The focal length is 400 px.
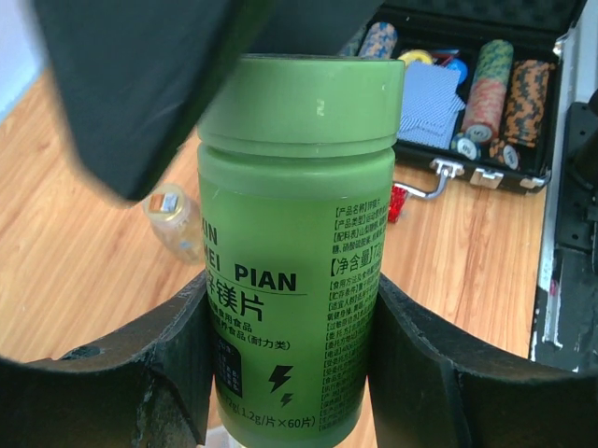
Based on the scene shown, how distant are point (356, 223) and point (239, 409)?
64mm

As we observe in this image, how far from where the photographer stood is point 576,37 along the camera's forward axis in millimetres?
550

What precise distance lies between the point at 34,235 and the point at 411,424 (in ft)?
1.69

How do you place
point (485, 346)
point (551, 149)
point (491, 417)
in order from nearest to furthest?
point (491, 417), point (485, 346), point (551, 149)

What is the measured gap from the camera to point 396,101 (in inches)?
3.35

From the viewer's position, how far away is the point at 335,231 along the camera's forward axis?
0.09m

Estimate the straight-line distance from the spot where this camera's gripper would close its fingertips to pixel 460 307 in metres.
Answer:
0.30

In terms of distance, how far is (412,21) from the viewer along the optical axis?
0.53 meters

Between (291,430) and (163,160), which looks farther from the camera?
(291,430)

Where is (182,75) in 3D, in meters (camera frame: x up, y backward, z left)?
(0.021, -0.056, 0.016)

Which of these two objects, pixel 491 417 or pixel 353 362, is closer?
pixel 491 417

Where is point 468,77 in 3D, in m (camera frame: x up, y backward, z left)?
(0.185, -0.510, -0.214)

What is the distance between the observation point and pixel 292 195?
81 millimetres

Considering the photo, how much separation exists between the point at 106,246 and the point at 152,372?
1.435 feet

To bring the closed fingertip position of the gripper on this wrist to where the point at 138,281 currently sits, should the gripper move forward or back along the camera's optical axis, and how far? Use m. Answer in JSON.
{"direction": "forward", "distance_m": 0.287}

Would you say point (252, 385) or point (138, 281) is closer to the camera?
point (252, 385)

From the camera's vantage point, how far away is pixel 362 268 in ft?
0.32

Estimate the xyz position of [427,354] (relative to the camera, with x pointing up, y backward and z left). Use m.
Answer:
(-0.025, -0.077, -0.025)

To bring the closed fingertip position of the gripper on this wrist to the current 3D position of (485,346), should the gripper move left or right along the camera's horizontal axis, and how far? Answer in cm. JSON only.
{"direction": "right", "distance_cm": 4.0}

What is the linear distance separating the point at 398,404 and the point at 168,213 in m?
0.31

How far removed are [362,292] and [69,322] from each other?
0.42 meters

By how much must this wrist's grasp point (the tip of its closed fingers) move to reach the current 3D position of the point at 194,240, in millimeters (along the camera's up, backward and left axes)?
(3, -251, 101)

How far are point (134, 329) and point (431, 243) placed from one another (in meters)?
0.39

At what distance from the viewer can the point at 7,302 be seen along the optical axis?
1.429ft

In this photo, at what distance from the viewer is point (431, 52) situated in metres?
0.52

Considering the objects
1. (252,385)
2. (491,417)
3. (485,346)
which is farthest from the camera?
(252,385)

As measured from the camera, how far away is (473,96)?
18.34 inches
